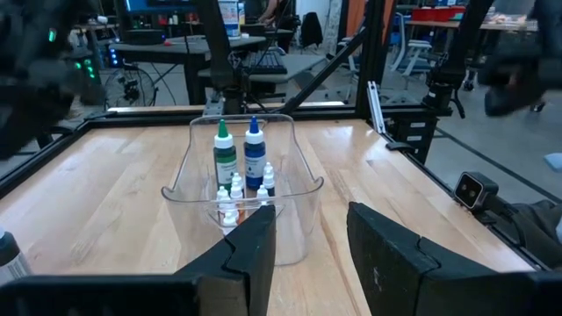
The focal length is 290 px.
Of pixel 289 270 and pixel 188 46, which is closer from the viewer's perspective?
pixel 289 270

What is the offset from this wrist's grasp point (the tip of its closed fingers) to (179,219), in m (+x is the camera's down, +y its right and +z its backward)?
(0.039, -0.114, -0.174)

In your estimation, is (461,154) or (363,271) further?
(461,154)

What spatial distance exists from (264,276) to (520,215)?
43.8 cm

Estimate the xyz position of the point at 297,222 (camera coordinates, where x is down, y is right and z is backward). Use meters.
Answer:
(0.065, 0.015, -0.301)

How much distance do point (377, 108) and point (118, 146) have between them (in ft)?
2.035

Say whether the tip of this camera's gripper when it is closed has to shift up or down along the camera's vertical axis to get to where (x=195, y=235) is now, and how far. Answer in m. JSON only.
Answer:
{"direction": "down", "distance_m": 0.060}

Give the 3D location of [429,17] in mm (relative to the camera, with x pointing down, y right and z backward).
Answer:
(-1831, 1866, -3584)

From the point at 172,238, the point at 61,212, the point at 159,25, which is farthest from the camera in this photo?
the point at 159,25

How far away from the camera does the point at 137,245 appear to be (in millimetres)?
358

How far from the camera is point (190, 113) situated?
77.5 centimetres

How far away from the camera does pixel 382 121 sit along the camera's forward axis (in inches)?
28.11

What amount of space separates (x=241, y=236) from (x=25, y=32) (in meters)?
0.300

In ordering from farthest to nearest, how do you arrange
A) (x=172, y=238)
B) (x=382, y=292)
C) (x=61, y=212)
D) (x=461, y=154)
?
(x=461, y=154)
(x=61, y=212)
(x=172, y=238)
(x=382, y=292)

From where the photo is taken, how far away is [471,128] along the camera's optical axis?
9.126ft

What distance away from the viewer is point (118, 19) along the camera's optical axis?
1.098m

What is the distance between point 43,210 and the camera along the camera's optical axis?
418 millimetres

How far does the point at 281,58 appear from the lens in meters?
1.281

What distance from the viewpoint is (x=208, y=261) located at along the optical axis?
6.3 cm

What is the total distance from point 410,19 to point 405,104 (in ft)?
11.391

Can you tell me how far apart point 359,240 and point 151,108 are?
855mm

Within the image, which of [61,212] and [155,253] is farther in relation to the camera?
[61,212]

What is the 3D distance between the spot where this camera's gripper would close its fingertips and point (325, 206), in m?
0.332

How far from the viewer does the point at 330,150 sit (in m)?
0.610

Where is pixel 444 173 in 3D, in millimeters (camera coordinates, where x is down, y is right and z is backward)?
(91, 1170, -2047)

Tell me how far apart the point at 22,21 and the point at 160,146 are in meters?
0.390

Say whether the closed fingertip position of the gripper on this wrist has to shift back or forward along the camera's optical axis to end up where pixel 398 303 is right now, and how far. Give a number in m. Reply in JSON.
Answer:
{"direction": "back", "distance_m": 0.041}
